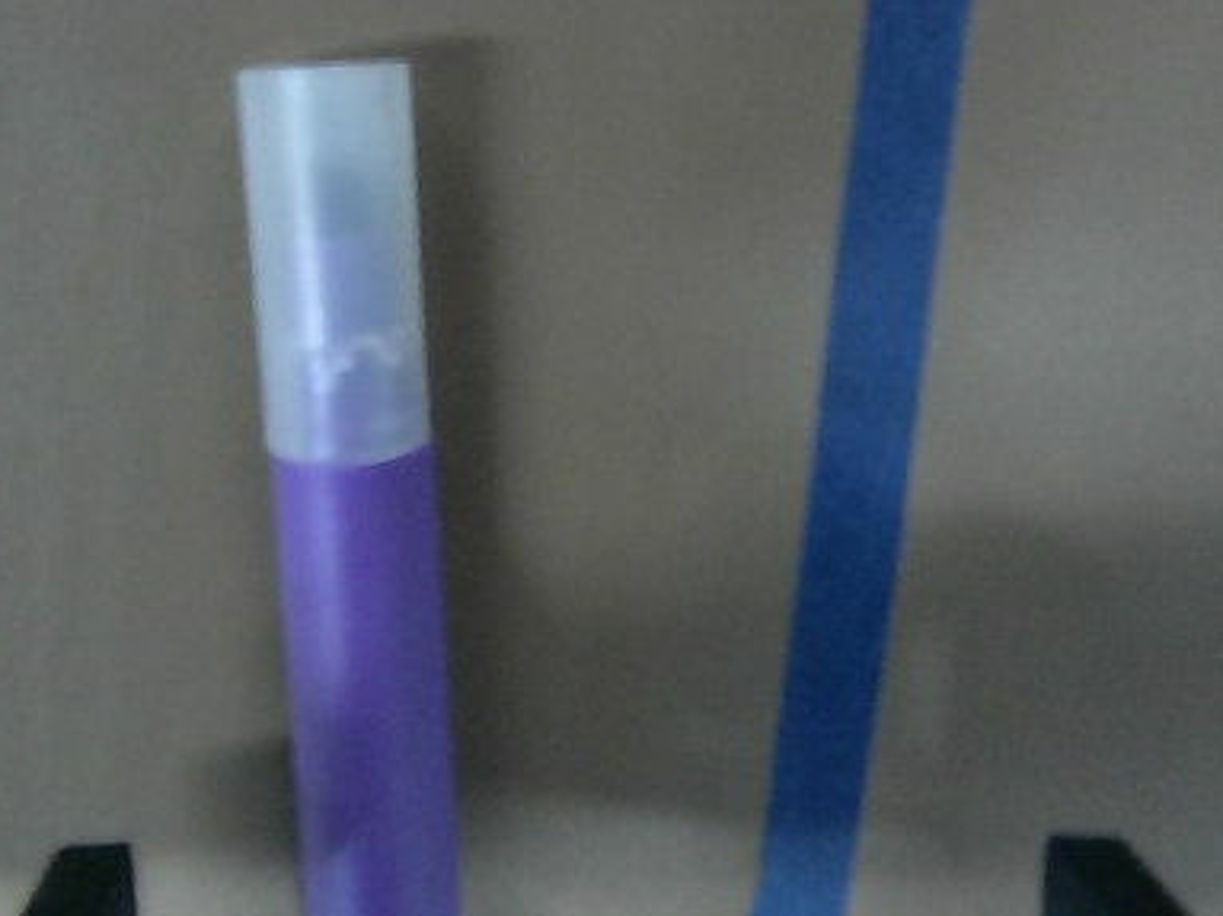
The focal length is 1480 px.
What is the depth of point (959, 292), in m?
0.145
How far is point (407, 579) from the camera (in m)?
0.140
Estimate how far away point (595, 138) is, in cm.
14.1
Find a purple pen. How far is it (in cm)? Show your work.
Location: (327, 132)
Edge pixels: (281, 584), (438, 573)
Size in pixels = √((438 − 281)² + (584 − 573)²) = 157 px
Actual size ≈ 1.5 cm
Distance from the camera = focal length × actual size ÷ size in pixels = 1480 × 1.5 ÷ 157 = 14.1 cm
